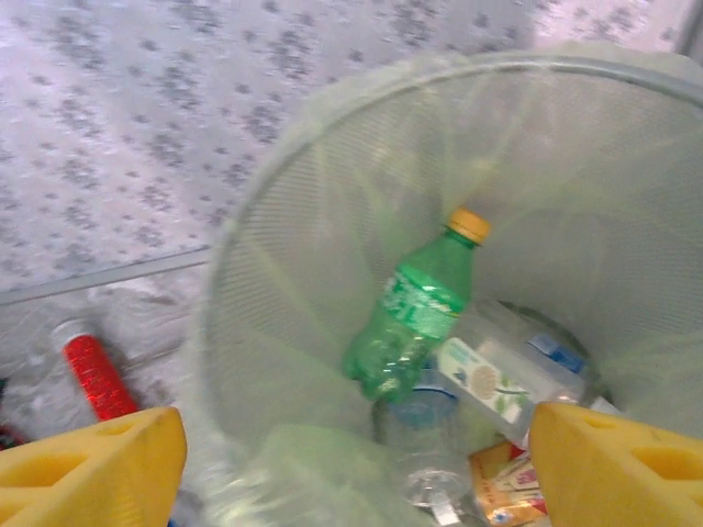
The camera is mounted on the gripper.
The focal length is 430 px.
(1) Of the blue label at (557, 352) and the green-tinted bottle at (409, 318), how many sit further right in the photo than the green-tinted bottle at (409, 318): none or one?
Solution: one
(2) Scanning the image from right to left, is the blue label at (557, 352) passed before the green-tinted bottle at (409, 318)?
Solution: yes
